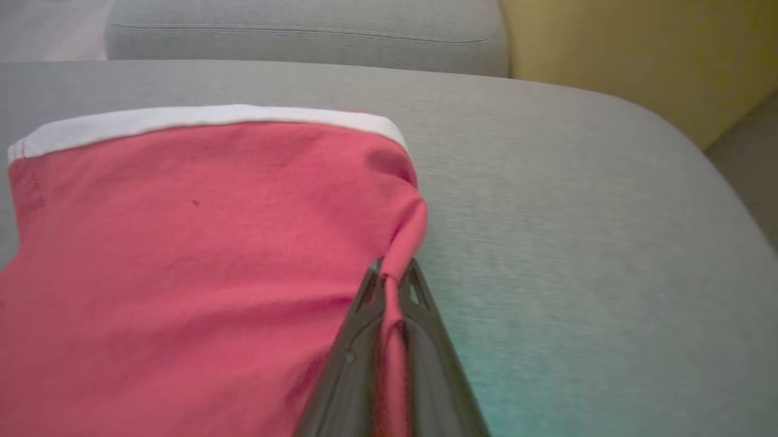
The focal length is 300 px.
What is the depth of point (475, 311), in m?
0.146
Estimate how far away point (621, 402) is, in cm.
13.0
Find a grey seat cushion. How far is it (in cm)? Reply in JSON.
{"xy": [433, 35], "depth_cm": 37.1}
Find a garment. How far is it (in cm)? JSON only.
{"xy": [211, 214], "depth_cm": 16.4}
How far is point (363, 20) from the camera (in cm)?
36.6
